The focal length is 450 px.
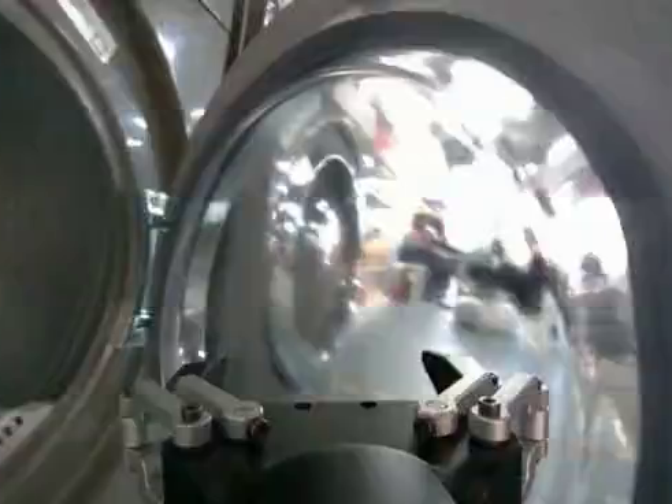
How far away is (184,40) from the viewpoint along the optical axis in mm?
458

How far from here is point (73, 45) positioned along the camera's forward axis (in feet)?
1.197

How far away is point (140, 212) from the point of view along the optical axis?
0.460 meters

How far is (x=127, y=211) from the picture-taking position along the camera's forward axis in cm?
45.7

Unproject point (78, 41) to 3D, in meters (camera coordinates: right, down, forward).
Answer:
(-0.216, -0.176, 0.367)

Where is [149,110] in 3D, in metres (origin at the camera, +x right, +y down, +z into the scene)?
(-0.184, -0.140, 0.436)

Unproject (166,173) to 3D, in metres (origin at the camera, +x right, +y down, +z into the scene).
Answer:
(-0.180, -0.083, 0.468)

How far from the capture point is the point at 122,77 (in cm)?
40.4

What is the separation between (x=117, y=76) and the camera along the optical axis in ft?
1.315

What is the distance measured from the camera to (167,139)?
1.500 ft

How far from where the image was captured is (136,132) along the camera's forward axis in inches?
16.97

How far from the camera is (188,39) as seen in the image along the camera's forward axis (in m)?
0.463
